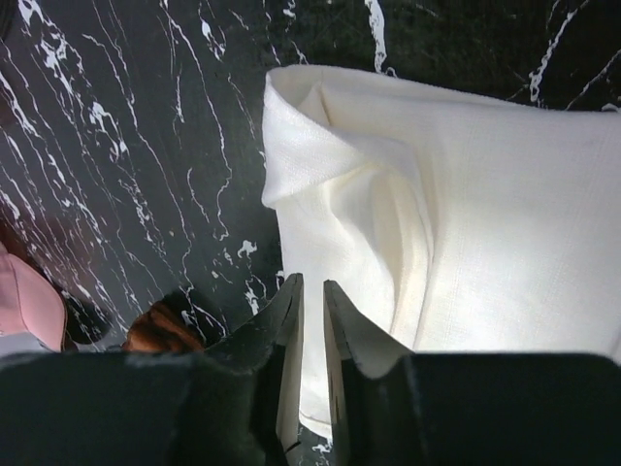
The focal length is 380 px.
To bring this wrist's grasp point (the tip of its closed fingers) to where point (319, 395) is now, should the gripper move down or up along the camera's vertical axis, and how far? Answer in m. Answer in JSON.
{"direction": "down", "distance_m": 0.096}

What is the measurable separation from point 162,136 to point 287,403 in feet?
0.695

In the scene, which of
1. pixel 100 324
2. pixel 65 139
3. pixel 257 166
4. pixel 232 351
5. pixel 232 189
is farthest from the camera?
pixel 100 324

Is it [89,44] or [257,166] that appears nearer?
[257,166]

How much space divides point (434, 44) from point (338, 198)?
7.1cm

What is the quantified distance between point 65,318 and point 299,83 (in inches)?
21.32

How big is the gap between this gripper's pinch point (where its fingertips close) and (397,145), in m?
0.068

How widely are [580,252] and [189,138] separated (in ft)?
0.709

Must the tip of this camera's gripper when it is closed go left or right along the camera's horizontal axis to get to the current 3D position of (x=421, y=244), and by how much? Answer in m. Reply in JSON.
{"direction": "right", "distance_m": 0.051}

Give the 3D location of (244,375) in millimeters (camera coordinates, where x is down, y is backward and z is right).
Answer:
(15, -42, -8)

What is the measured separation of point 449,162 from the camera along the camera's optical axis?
15.7 centimetres

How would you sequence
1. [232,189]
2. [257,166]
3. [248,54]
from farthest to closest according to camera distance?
[232,189]
[257,166]
[248,54]

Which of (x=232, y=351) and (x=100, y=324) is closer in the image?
(x=232, y=351)

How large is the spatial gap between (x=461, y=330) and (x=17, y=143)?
442 millimetres

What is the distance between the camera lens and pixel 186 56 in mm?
208

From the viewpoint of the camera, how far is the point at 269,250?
0.250 m

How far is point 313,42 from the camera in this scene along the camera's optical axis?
0.545 ft

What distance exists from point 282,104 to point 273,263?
12.7cm

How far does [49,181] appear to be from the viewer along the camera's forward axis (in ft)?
1.253

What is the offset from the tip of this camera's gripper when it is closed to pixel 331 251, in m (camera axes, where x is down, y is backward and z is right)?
(-0.012, -0.047, 0.010)

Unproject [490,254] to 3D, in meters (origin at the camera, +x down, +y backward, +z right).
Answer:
(0.008, -0.169, 0.079)

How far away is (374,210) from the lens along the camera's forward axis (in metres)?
0.164

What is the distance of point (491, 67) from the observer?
135mm

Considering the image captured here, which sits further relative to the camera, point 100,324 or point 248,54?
point 100,324

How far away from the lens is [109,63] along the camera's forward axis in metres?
0.246

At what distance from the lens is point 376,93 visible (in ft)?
0.514

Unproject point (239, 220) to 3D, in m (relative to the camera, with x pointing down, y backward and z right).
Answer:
(-0.011, -0.252, -0.050)
